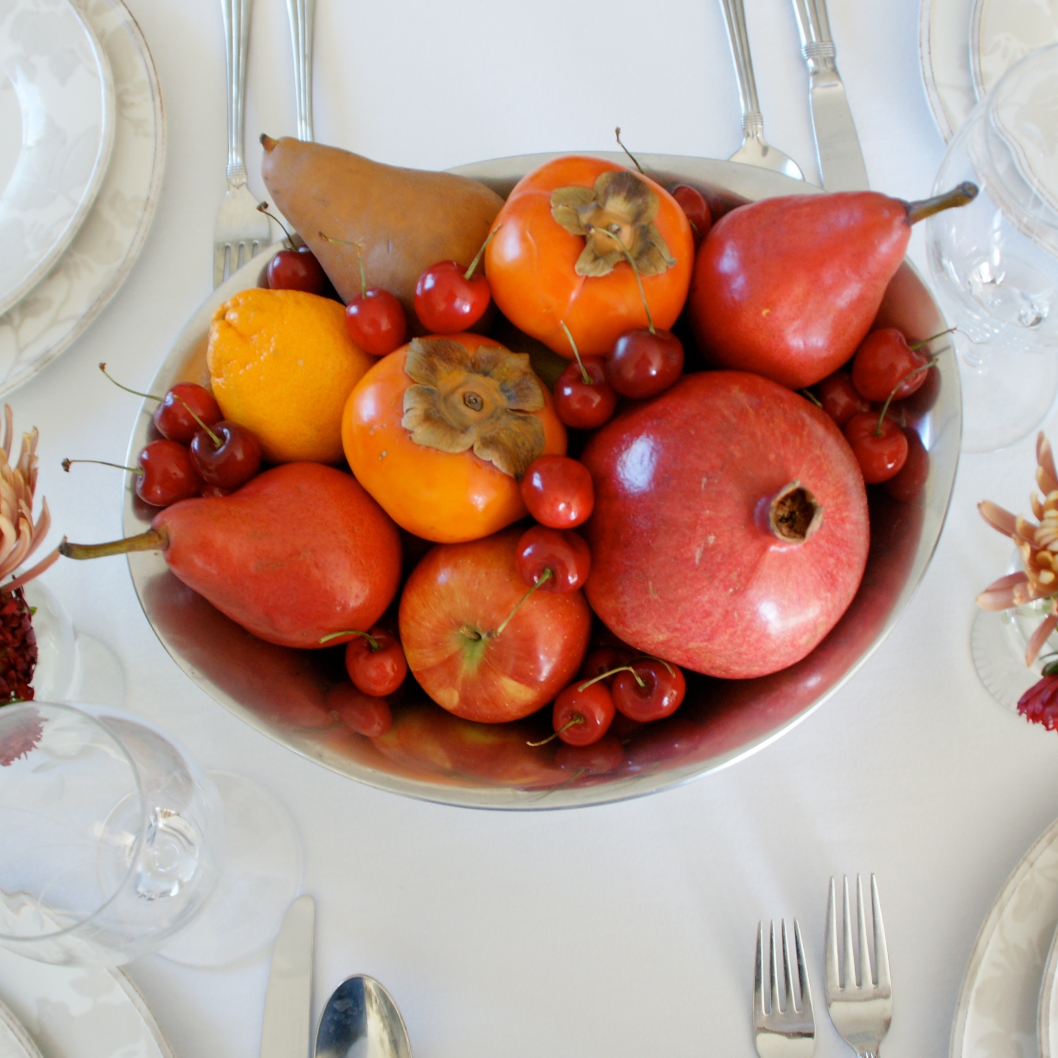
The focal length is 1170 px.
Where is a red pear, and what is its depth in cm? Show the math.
Location: (802, 278)
Endpoints: (698, 341), (972, 184)
Size in the image = sqrt((972 - 698)^2 + (341 - 184)^2) = 316 px
Actual size: about 10.6 cm
Distance = focal length * actual size / size in the image = 1170 * 10.6 / 316 = 39.2 cm
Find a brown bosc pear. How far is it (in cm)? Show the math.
Location: (377, 214)
Endpoints: (263, 179), (482, 244)
Size in the image = sqrt((482 - 263)^2 + (244 - 179)^2) = 228 px
Actual size: about 8.2 cm
Distance = focal length * actual size / size in the image = 1170 * 8.2 / 228 = 42.1 cm
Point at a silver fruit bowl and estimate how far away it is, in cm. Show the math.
Location: (506, 749)
Endpoints: (211, 696), (947, 495)
Size in the image = sqrt((947 - 211)^2 + (696 - 495)^2) = 763 px
Actual size: about 26.2 cm
Distance = focal length * actual size / size in the image = 1170 * 26.2 / 763 = 40.2 cm
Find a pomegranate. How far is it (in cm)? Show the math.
Location: (723, 525)
Endpoints: (719, 371), (730, 675)
Size in the image = sqrt((730 - 719)^2 + (675 - 371)^2) = 304 px
Actual size: about 9.8 cm
Distance = focal length * actual size / size in the image = 1170 * 9.8 / 304 = 37.7 cm
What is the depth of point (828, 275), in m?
0.383
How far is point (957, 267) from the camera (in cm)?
44.4
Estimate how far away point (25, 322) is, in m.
0.504
